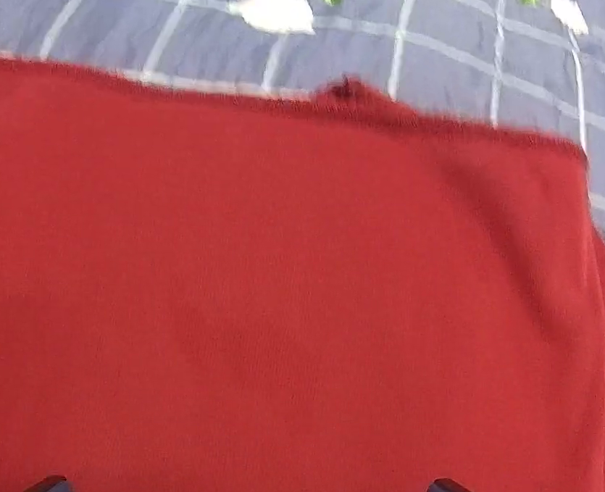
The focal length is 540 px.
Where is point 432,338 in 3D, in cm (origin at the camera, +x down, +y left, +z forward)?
(3.6, -5.3, 21.5)

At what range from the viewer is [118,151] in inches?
9.56

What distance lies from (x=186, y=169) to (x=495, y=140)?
0.15 m

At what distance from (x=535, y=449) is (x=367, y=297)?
9.5cm

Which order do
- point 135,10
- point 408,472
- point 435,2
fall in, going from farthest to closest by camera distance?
point 435,2 → point 135,10 → point 408,472

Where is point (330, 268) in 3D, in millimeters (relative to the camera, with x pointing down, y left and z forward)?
(9, -12, 228)

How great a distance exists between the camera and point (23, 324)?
0.18 m

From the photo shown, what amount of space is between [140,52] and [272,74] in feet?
0.25

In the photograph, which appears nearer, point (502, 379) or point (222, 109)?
point (502, 379)

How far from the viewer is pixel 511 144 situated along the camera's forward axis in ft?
0.84

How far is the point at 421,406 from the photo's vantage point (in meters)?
0.20

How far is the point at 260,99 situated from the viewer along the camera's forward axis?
270 millimetres

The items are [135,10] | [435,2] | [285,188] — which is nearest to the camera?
[285,188]

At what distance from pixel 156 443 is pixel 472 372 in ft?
0.42

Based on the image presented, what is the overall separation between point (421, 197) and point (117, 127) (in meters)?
0.15

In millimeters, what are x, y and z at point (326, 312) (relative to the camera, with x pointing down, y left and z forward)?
(27, -10, 217)

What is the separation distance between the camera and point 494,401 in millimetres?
205

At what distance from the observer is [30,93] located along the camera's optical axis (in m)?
0.25

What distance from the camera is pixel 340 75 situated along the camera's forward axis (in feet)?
0.98

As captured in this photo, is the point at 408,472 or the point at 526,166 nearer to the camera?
the point at 408,472

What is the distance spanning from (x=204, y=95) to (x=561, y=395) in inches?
8.73

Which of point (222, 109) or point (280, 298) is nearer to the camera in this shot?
point (280, 298)

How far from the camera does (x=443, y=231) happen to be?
24.2 centimetres
